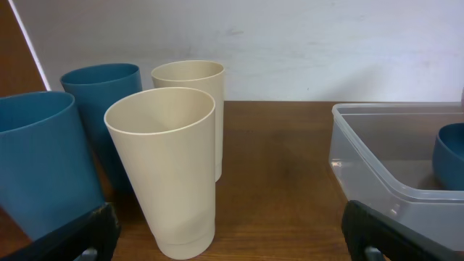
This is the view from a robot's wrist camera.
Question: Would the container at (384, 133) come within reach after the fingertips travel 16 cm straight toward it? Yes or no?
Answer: no

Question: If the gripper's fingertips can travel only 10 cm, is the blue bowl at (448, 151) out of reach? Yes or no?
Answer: yes

